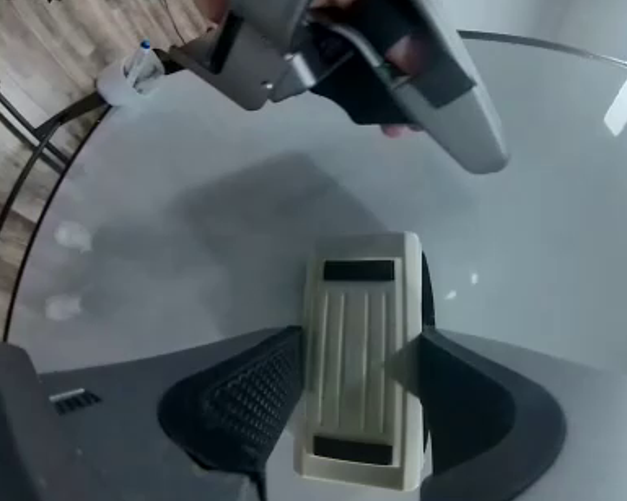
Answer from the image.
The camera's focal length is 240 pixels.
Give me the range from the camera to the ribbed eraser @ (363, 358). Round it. 10cm
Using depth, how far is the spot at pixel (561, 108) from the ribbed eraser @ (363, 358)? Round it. 26cm
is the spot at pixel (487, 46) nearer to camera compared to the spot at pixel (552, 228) Nope
